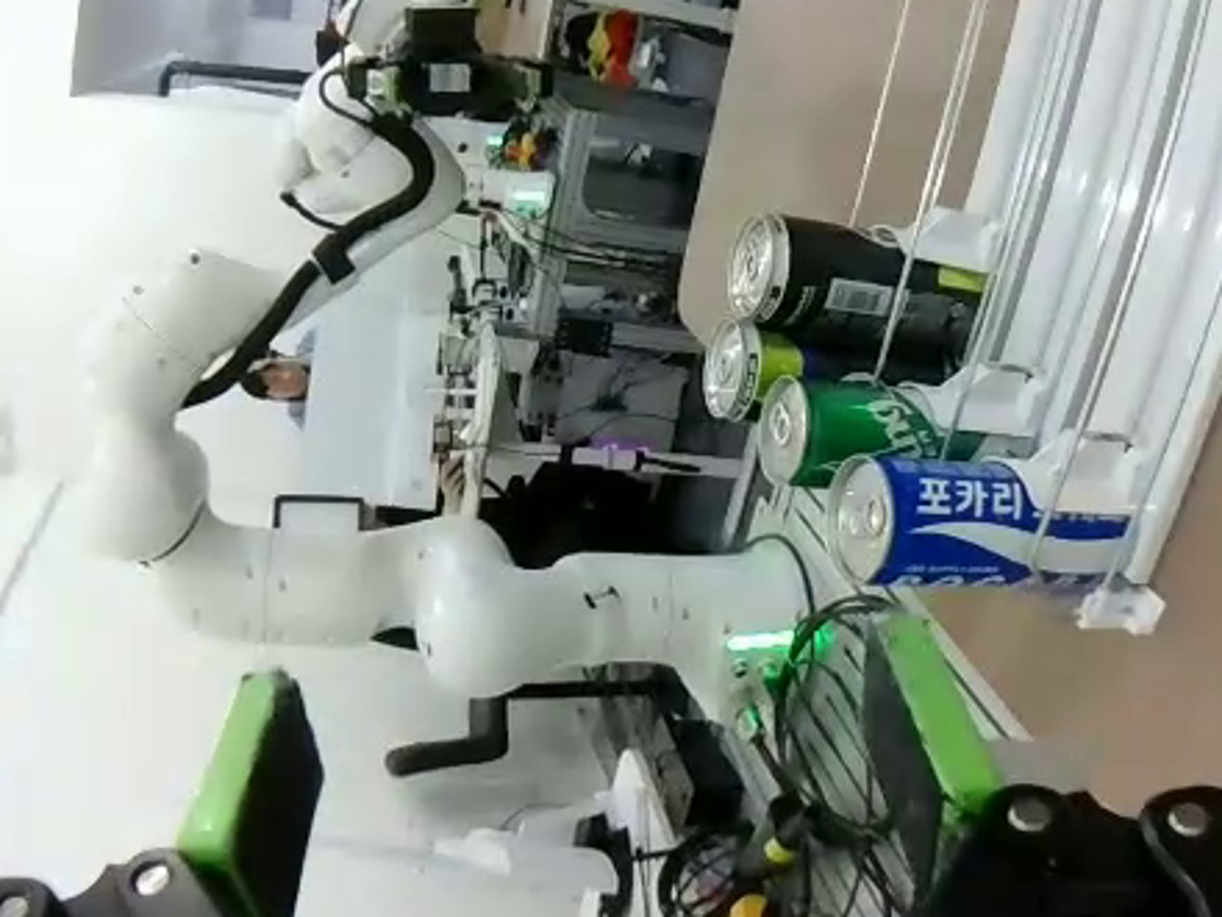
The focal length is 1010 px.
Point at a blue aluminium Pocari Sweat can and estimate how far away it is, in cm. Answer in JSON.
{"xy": [912, 518], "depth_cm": 37.4}
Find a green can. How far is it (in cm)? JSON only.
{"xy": [817, 426], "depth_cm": 44.7}
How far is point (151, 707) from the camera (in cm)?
300.3
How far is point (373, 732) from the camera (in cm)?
331.4
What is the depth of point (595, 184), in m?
2.802
